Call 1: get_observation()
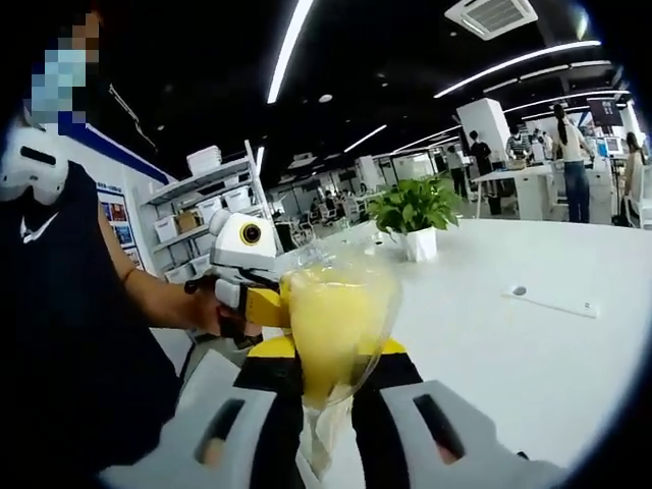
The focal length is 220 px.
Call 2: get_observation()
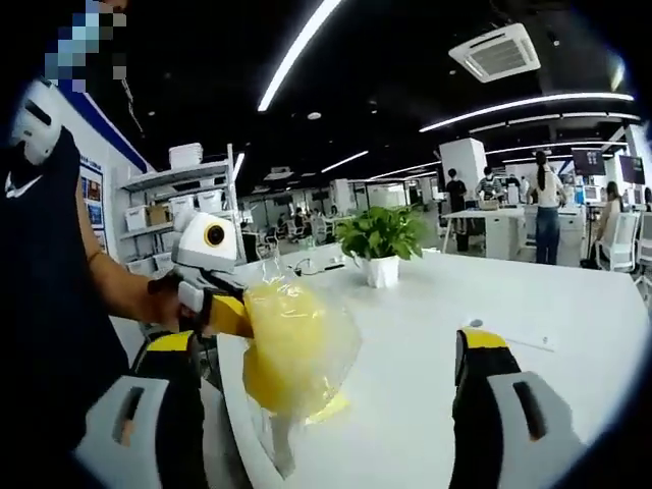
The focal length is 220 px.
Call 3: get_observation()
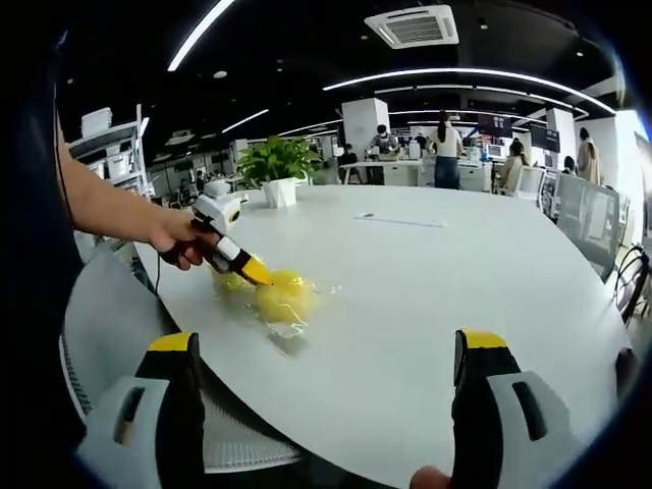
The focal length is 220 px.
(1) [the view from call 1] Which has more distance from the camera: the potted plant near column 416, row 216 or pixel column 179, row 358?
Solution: pixel column 179, row 358
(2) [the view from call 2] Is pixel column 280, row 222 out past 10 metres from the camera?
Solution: no
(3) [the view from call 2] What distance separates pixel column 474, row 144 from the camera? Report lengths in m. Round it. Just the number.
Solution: 3.9
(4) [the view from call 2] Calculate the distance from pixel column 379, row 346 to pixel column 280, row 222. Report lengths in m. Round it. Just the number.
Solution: 5.5
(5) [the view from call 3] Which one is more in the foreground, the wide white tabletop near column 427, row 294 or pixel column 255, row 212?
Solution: wide white tabletop near column 427, row 294
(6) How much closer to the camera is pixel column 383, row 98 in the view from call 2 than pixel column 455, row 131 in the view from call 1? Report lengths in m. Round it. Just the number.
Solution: 1.7
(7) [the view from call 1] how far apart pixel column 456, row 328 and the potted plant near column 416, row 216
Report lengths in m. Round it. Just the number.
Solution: 0.4
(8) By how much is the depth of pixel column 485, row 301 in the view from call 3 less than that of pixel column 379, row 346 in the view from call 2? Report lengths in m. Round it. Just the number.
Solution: 0.2
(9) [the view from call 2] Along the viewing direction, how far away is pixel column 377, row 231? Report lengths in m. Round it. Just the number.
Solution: 0.7
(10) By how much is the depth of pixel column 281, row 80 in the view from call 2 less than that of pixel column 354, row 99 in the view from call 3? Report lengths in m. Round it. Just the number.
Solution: 2.8
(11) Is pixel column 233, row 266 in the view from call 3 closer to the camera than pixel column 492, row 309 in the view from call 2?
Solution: yes
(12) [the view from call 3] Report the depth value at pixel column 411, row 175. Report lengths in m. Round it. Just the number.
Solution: 3.0
